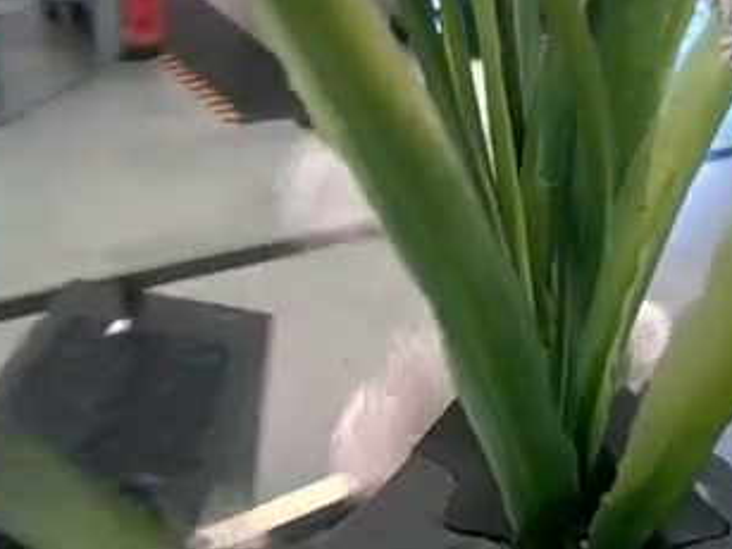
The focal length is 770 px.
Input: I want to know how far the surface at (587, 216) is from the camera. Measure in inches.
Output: ~3.5 inches
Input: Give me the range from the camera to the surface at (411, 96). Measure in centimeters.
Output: ~7.2 centimeters
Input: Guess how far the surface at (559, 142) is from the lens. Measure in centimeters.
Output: ~9.1 centimeters
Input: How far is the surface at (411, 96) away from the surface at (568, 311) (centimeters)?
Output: ~3.5 centimeters
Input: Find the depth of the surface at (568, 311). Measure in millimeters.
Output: ~91 millimeters
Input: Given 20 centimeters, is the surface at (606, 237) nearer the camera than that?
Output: yes
